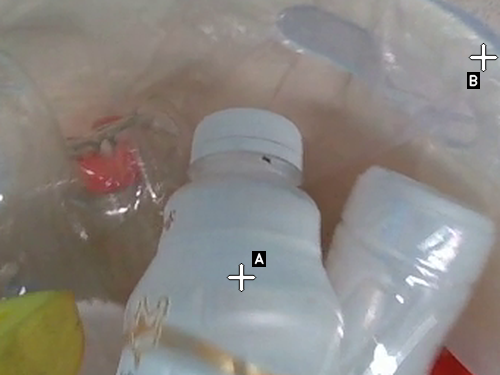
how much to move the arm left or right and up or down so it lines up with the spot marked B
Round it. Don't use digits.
two inches right / zero inches up
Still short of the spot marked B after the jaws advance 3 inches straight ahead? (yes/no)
yes
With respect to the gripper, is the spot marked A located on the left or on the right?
left
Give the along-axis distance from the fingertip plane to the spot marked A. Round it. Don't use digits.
two inches
